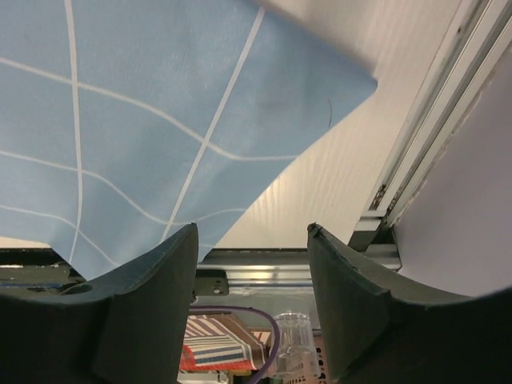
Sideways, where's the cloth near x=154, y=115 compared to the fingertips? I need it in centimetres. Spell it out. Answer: Six centimetres left
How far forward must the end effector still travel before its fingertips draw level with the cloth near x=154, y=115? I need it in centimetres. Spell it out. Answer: Eight centimetres
